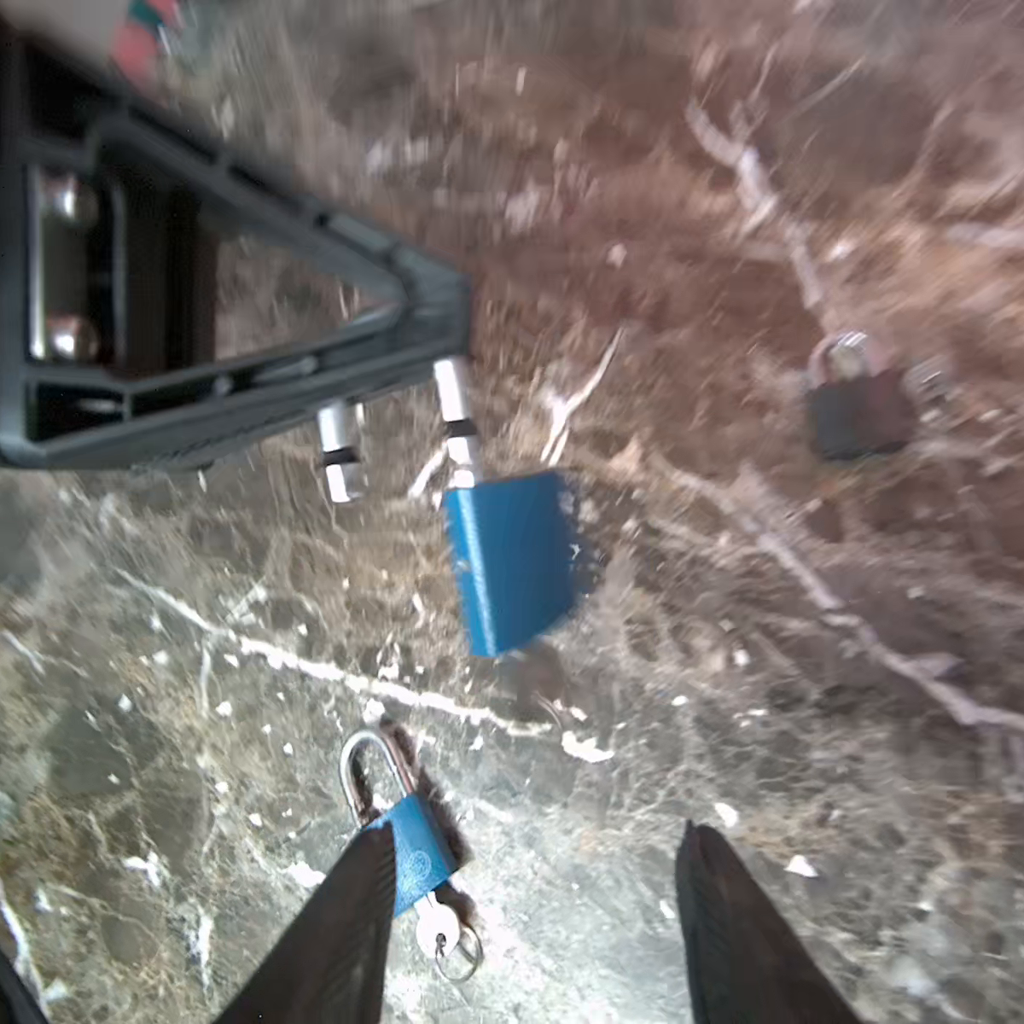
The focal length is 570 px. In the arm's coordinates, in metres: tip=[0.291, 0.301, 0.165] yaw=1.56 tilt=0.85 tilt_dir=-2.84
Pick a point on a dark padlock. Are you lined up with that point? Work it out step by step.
Dark padlock: at (864, 417)
Going straight down, the gripper lands at: (647, 791)
Offset right in the picture ≈ 0.096 m
Offset up in the picture ≈ 0.128 m
Picture right, in the arm's axes = (cos(yaw), sin(yaw)) = (cos(1.56), sin(1.56)) = (0.011, 1.000)
Picture up, in the arm's axes = (-sin(yaw), cos(yaw)) = (-1.000, 0.011)
Move = offset right * picture right + offset up * picture up = 0.096 * (0.011, 1.000) + 0.128 * (-1.000, 0.011) = (-0.127, 0.097) m
Goal = tip + move = (0.291, 0.301) + (-0.127, 0.097) = (0.164, 0.398) m
Distance to move = sqrt((-0.127)^2 + 0.097^2) = 0.160 m
Lined up (within 0.02 m)? 0.160 >= 0.02, so no
